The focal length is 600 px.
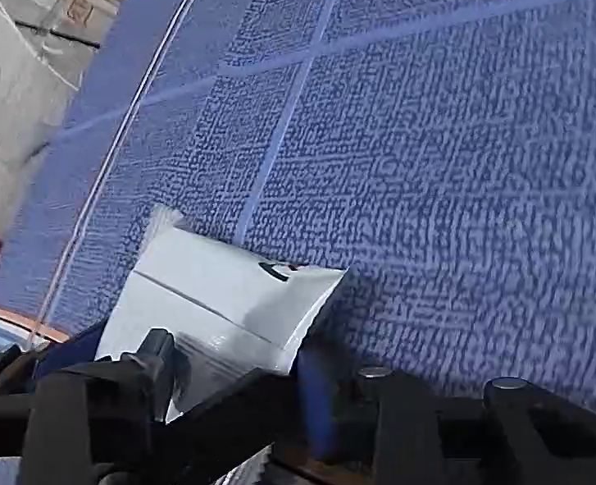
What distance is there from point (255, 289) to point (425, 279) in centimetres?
4.3

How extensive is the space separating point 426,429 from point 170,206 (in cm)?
20.0

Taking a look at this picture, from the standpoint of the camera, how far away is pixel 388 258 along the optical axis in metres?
0.17

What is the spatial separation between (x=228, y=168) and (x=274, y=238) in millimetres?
53

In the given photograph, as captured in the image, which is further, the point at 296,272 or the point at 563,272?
the point at 296,272

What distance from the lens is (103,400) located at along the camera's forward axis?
0.10 metres

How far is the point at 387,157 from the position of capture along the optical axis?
182 mm

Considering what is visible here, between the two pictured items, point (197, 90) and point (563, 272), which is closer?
point (563, 272)

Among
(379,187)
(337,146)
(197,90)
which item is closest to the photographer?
(379,187)

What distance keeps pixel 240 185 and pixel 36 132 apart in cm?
87.3

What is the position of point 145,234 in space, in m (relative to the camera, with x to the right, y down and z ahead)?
(-0.065, -0.003, 0.257)

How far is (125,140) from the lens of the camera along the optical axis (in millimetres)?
336

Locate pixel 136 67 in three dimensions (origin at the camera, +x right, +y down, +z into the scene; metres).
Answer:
(-0.105, -0.114, 0.379)

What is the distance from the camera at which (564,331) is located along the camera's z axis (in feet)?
0.40

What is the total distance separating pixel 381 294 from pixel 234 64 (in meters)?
0.16

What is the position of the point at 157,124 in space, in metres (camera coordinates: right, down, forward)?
(-0.073, -0.062, 0.312)

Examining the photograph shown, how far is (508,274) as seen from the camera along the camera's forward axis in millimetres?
137

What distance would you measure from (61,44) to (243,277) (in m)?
0.68

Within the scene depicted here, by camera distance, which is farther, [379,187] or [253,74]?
[253,74]

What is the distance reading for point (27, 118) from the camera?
0.96m

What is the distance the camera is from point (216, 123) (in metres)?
0.27

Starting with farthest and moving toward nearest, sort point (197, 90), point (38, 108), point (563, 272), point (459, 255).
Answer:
point (38, 108) → point (197, 90) → point (459, 255) → point (563, 272)

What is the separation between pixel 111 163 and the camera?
337 millimetres
